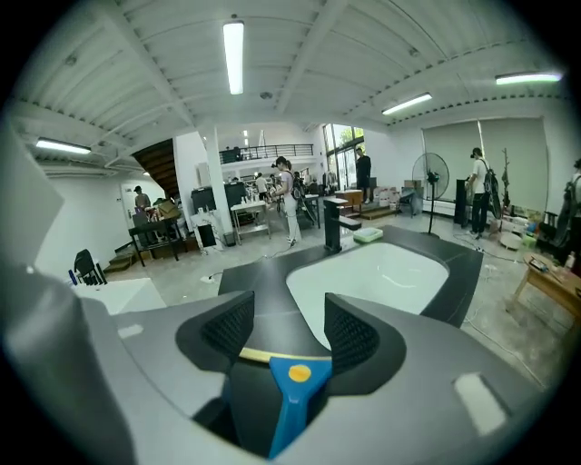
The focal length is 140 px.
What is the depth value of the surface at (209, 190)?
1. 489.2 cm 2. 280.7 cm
2. 280.7 cm
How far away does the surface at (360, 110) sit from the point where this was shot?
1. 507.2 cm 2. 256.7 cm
2. 256.7 cm
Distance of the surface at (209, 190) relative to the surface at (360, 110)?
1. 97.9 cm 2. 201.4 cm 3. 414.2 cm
3. 414.2 cm
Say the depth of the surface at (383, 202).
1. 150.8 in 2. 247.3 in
1. 150.8 in
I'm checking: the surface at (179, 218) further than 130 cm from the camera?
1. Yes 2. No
1. Yes
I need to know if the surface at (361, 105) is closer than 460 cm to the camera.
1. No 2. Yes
2. Yes
